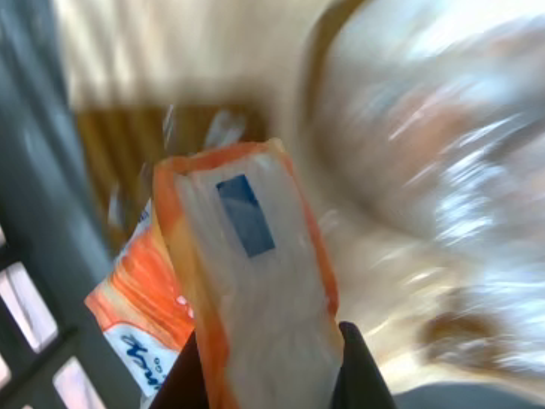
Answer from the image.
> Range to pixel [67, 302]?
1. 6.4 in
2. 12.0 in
1
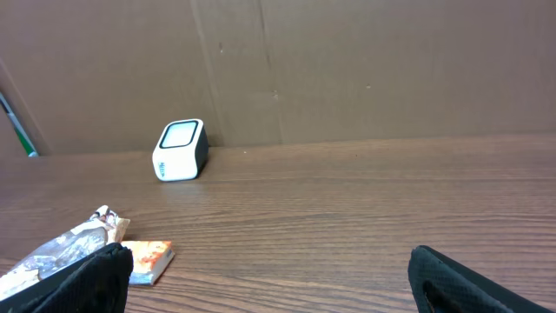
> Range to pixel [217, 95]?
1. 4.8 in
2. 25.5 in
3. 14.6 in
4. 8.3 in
2
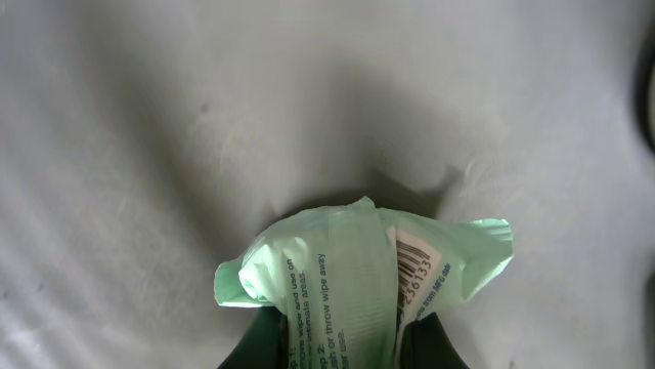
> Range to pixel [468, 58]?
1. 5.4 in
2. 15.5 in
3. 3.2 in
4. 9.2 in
3
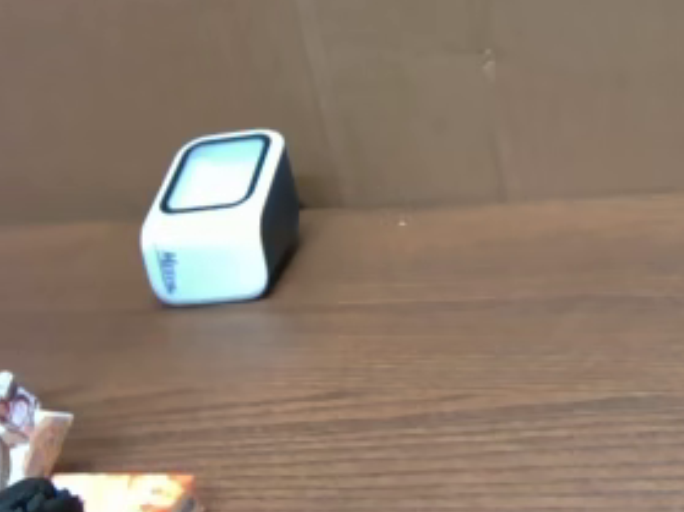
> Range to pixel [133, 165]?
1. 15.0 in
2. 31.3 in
2
